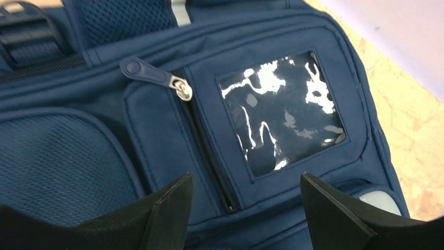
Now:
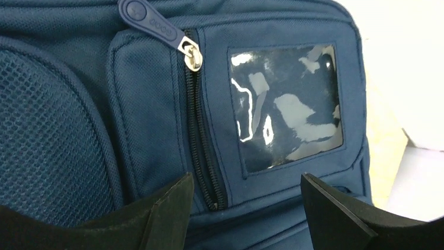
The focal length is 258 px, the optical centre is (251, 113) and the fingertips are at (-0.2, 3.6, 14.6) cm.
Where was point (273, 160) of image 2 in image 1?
[277, 163]
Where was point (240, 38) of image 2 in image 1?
[222, 66]
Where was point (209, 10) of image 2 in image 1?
[194, 50]
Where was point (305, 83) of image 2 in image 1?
[293, 90]
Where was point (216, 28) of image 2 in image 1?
[199, 63]
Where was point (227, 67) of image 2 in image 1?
[218, 91]
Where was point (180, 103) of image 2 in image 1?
[185, 127]
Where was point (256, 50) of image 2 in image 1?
[239, 72]
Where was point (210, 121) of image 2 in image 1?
[213, 138]
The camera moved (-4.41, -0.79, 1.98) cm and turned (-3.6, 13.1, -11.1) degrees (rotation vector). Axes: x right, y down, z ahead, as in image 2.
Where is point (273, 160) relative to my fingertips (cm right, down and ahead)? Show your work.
In image 1: (277, 163)
Lens distortion: small
Without the rotation = (277, 163) rotated by (3.6, -13.1, 11.1) degrees = (210, 145)
Disparity in x = 210 - 273 = -63 px
Pixels from centre = 210 - 251 = -41 px
Depth = (focal length * move right - pixels from centre * move ahead) / disparity = (258 * (-4.41) - (-41) * 1.98) / (-63) = (-1137.78 - (-81.18)) / (-63) = -1056.6 / (-63) = 16.8 cm
Right of the camera = (x - centre x) * depth / focal length = (273 - 251) * 16.8 / 258 = 1.4 cm
Down from the camera = (y - centre y) * depth / focal length = (160 - 113) * 16.8 / 258 = 3.1 cm
From the fingertips = (right, down, depth) - fingertips = (1.4, 3.1, 16.8) - (-0.2, 3.6, 14.6) = (1.6, -0.5, 2.2) cm
Is that point where the fingertips would close? no
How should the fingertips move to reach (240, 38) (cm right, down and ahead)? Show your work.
In image 1: (222, 66)
Lens distortion: small
Without the rotation = (222, 66) rotated by (3.6, -13.1, 11.1) degrees = (171, 35)
Disparity in x = 171 - 240 = -69 px
Pixels from centre = 171 - 251 = -80 px
Depth = (focal length * move right - pixels from centre * move ahead) / disparity = (258 * (-4.41) - (-80) * 1.98) / (-69) = (-1137.78 - (-158.4)) / (-69) = -979.38 / (-69) = 14.2 cm
Right of the camera = (x - centre x) * depth / focal length = (240 - 251) * 14.2 / 258 = -0.6 cm
Down from the camera = (y - centre y) * depth / focal length = (38 - 113) * 14.2 / 258 = -4.1 cm
From the fingertips = (right, down, depth) - fingertips = (-0.6, -4.1, 14.2) - (-0.2, 3.6, 14.6) = (-0.4, -7.7, -0.4) cm
Is that point where the fingertips would close? no
